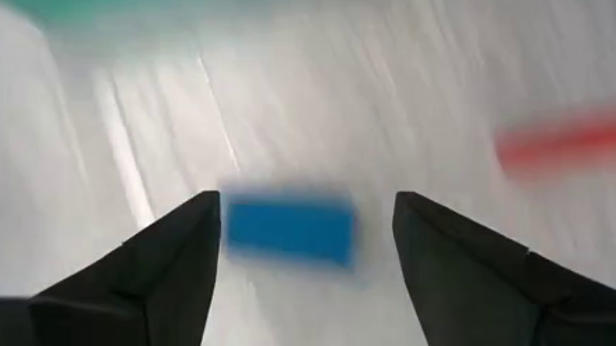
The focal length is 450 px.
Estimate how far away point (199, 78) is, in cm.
22.9
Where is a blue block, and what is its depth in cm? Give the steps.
Position in the image: (294, 227)
Endpoints: (285, 258), (294, 195)
Span in the image = sqrt((294 - 285)^2 + (258 - 195)^2) = 64 px
Physical span ≈ 3.0 cm
Distance from the camera = focal length * physical span / span in the image = 450 * 3.0 / 64 = 21.1 cm
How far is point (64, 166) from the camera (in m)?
0.227
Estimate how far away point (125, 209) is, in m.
0.221
